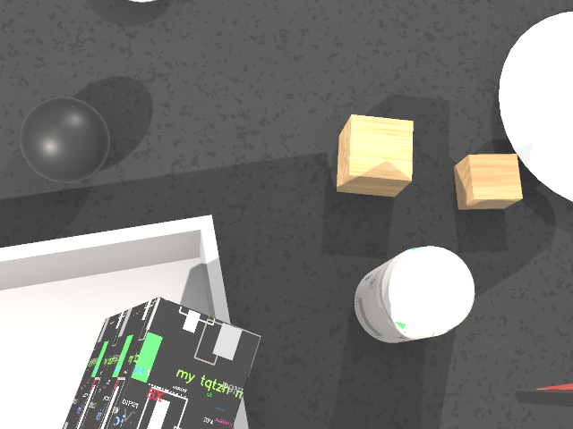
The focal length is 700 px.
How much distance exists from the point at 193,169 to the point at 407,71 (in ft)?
0.738

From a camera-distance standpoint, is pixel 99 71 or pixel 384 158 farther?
pixel 99 71

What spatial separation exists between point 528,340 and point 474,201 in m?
0.134

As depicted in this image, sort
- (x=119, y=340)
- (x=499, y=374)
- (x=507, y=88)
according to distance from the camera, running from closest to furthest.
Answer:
(x=119, y=340), (x=499, y=374), (x=507, y=88)

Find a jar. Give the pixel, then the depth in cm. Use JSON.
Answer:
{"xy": [414, 295], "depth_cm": 49.9}

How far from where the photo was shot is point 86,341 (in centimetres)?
57.4

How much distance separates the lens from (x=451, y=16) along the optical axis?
0.689 metres

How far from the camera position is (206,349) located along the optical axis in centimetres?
36.9

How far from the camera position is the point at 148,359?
1.165 ft

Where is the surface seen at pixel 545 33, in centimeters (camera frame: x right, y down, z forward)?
(24.9, -17.4, 67.7)

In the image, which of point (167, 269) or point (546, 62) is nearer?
point (167, 269)

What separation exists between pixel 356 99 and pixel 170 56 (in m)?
0.176

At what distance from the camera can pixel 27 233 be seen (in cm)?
59.1

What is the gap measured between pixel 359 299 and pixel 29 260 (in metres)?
0.263

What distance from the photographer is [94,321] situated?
57.9cm

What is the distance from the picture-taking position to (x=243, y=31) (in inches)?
25.88

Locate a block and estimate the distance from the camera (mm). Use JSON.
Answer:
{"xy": [488, 181], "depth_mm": 613}

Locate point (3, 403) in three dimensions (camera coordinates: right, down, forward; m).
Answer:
(-0.224, 0.150, 0.556)

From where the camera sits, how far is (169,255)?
563 millimetres

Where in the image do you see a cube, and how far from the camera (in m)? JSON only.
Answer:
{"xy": [375, 155], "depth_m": 0.588}
